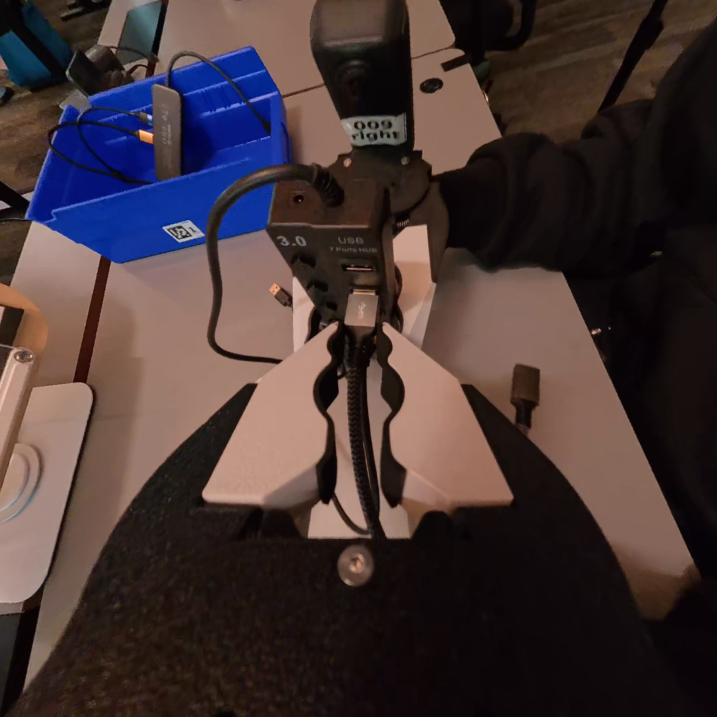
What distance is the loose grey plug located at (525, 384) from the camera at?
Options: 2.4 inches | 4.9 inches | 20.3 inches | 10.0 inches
10.0 inches
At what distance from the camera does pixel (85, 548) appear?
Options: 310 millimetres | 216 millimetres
310 millimetres
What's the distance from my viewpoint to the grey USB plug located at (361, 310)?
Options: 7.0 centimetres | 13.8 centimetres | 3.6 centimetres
13.8 centimetres
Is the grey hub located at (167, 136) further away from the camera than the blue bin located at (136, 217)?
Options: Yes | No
Yes
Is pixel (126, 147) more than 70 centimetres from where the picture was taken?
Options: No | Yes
No
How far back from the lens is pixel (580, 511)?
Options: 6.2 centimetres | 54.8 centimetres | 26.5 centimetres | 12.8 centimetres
6.2 centimetres
